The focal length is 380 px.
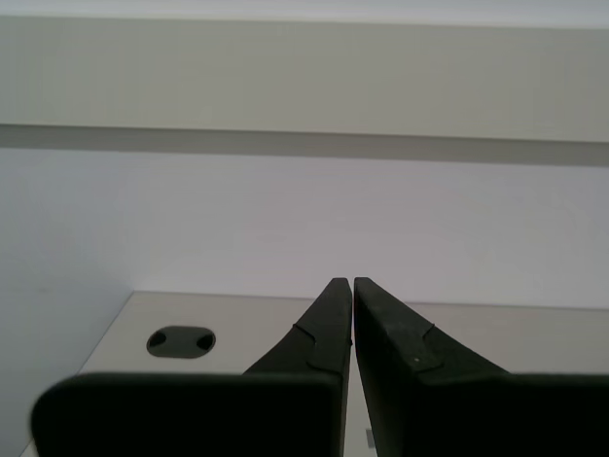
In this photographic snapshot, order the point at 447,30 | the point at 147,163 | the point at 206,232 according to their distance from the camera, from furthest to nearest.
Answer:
1. the point at 206,232
2. the point at 147,163
3. the point at 447,30

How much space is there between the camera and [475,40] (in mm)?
379

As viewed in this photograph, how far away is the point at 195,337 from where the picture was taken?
22.15 inches

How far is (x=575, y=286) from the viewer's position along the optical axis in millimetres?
582

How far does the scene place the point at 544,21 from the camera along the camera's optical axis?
0.393 meters

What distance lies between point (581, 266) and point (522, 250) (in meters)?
0.104

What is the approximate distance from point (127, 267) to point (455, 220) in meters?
0.475

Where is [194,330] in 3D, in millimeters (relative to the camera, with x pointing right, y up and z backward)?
(-166, -153, -576)

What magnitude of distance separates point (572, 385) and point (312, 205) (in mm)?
482

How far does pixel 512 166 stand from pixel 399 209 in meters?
0.151

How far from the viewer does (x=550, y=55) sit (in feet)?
1.272

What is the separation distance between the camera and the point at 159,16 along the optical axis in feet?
1.297

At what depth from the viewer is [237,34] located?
14.83 inches

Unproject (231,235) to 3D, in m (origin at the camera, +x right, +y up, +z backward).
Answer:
(-0.106, -0.011, -0.553)

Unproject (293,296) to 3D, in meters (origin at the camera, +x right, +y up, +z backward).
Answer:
(-0.018, -0.109, -0.616)

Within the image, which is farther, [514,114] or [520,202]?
[520,202]

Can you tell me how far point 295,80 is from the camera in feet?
1.304

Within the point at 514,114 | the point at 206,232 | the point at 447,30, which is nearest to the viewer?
the point at 447,30

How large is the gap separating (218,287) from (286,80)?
34.5cm

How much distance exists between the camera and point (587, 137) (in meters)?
0.430

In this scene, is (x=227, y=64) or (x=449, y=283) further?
(x=449, y=283)

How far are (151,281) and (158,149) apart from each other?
226 millimetres
